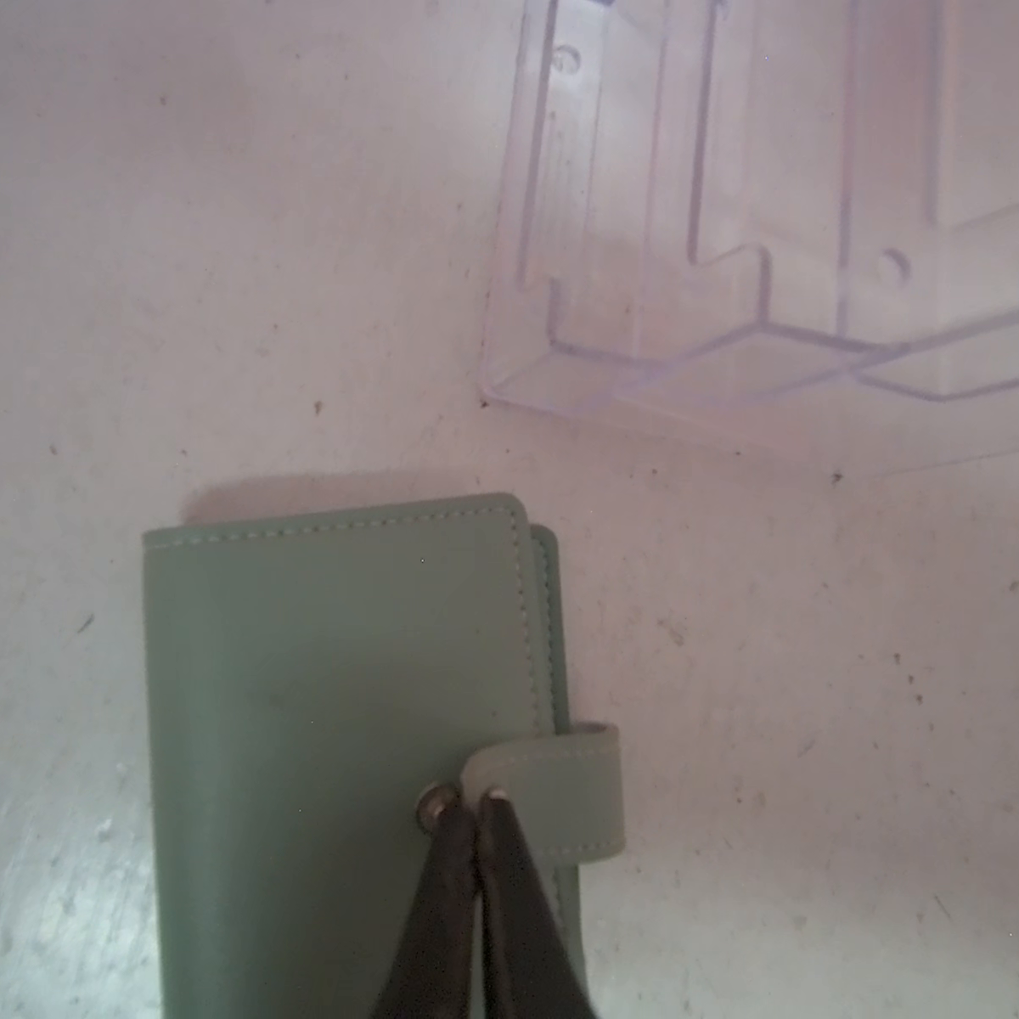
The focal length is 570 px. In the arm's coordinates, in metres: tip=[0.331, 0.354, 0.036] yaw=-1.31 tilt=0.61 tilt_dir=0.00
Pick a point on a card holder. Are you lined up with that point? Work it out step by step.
Card holder: pixel (340, 670)
Where the gripper would land if it went straight down: (442, 783)
Error right in the picture ≈ -0.021 m
Error up in the picture ≈ 0.024 m
Picture right, in the arm's axes = (cos(yaw), sin(yaw)) = (cos(-1.31), sin(-1.31)) = (0.258, -0.966)
Picture up, in the arm's axes = (-sin(yaw), cos(yaw)) = (0.966, 0.258)
Move = error right * picture right + error up * picture up = -0.021 * (0.258, -0.966) + 0.024 * (0.966, 0.258) = (0.018, 0.026) m
Goal = tip + move = (0.331, 0.354) + (0.018, 0.026) = (0.349, 0.380) m
Distance to move = sqrt(0.018^2 + 0.026^2) = 0.032 m
Lined up (within 0.02 m)? 0.032 >= 0.02, so no
